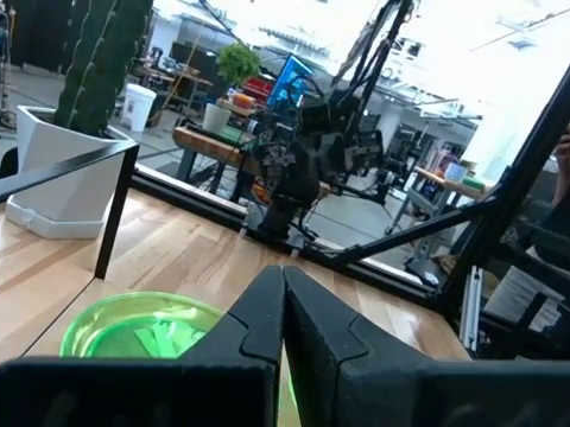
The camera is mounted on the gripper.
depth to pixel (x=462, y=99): 4.471 metres
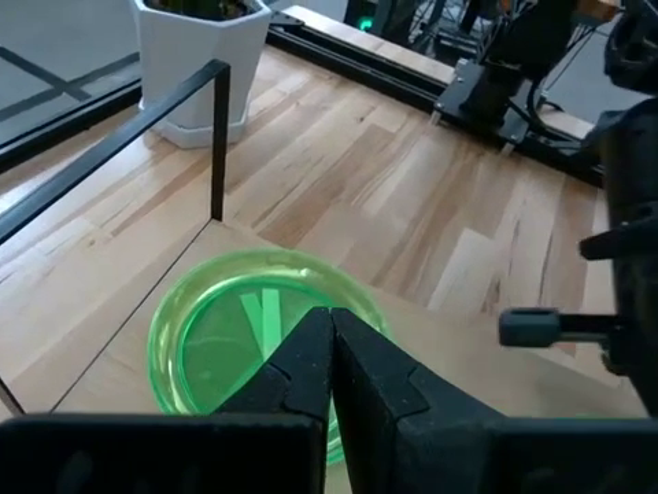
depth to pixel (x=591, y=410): 0.325 metres
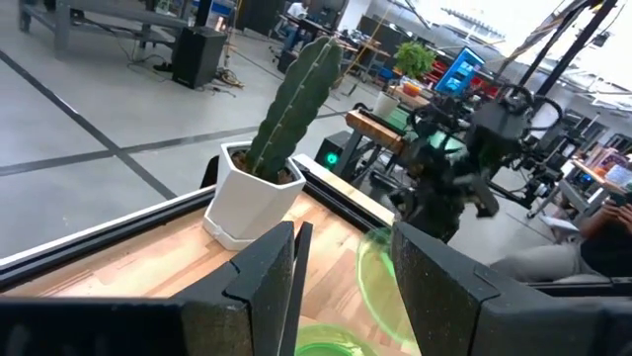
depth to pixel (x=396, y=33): 4.568 metres
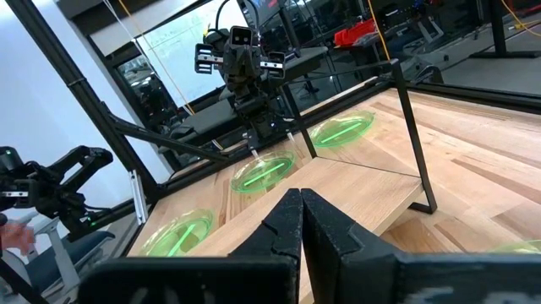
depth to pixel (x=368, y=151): 0.501 metres
